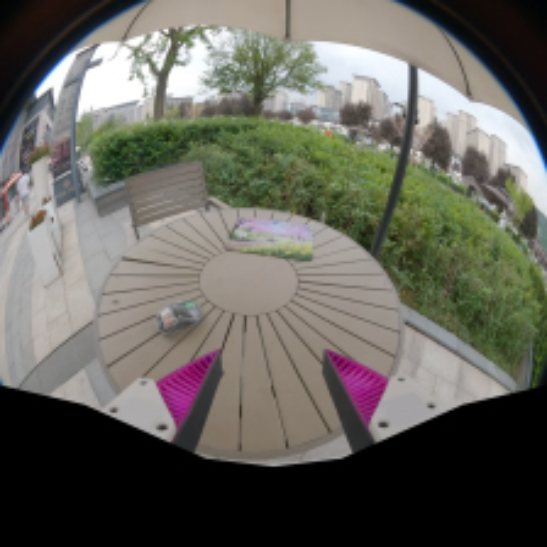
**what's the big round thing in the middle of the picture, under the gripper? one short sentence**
It's a round outdoor table with a slatted top.

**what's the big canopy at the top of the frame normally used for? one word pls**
Shade

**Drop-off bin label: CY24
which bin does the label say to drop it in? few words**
Bin CY24

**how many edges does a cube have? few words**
12 edges

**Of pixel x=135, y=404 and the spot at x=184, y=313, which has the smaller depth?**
The nearer one is pixel x=135, y=404.

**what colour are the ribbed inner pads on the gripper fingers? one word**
Pink

